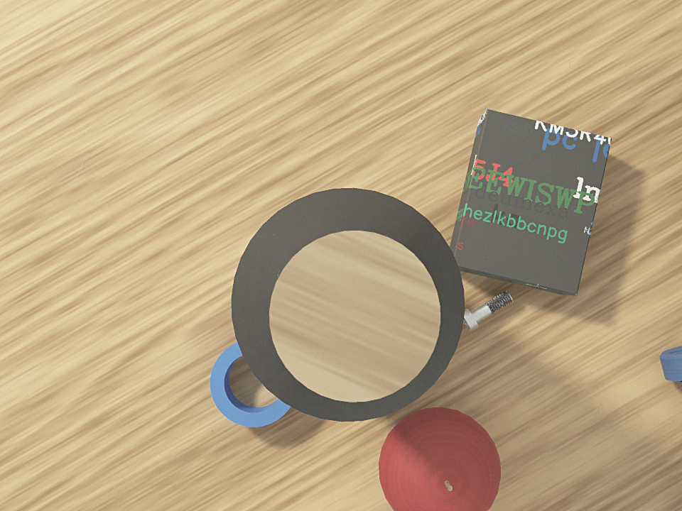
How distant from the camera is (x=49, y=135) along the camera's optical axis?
0.439m

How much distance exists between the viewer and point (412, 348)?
13.4cm

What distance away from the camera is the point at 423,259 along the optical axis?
220mm

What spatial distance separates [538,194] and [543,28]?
10.4 cm

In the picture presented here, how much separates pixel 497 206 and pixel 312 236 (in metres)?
0.219

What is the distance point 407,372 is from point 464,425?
0.876 ft

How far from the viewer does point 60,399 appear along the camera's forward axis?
432 mm

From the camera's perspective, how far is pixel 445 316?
228 mm

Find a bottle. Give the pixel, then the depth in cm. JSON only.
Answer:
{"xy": [347, 304], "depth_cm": 13.4}

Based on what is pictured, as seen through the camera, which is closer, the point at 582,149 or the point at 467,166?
the point at 582,149

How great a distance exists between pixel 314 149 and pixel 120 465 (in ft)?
0.686

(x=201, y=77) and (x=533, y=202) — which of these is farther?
(x=201, y=77)

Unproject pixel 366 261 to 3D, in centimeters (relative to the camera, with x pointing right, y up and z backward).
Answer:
(0.4, -0.1, -13.5)

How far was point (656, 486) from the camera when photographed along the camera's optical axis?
0.430 m

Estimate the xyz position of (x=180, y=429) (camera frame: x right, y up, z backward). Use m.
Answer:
(-0.090, -0.098, -0.431)

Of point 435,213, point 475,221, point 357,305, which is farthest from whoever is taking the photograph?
point 435,213

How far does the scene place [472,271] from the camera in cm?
41.6

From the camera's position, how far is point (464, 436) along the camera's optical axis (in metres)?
0.382
